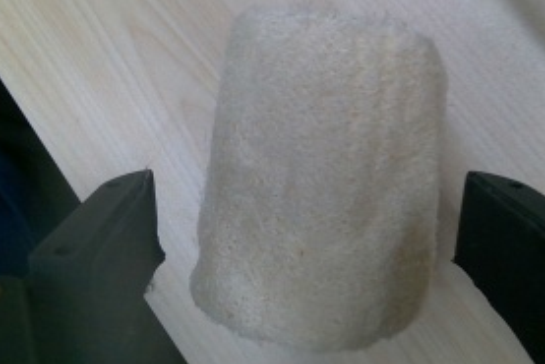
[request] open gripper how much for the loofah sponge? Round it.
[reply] 0.06 m
